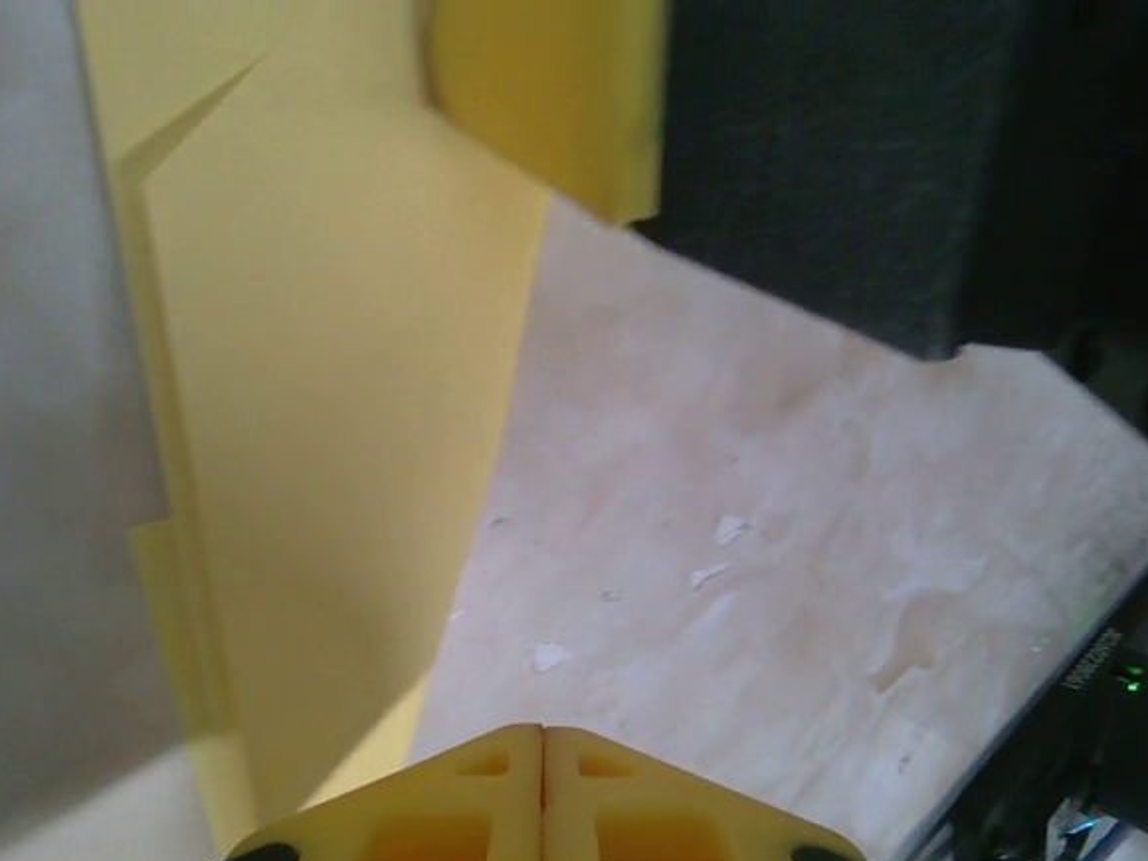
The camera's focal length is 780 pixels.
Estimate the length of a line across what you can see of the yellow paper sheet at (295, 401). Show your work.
Actual size ≈ 5.0 cm
Opposite edges: (156, 418), (512, 376)
Size in the image = sqrt((512 - 156)^2 + (418 - 376)^2) = 358 px
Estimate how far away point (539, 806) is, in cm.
7.1
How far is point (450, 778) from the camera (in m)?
0.077
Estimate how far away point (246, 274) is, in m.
0.093
